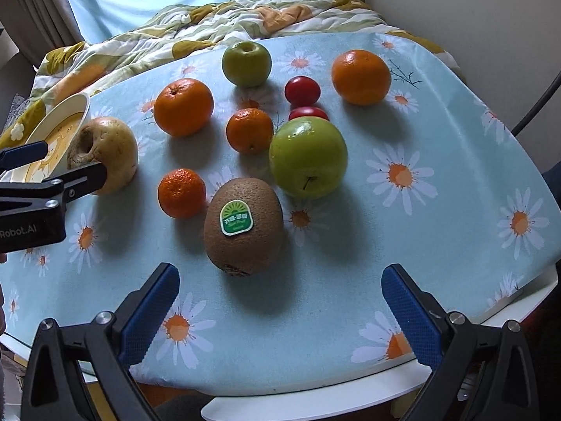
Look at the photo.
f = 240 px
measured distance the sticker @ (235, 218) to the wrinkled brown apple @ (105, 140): 129 mm
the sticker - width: 18 mm
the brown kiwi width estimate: 47 mm
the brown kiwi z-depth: 128 mm
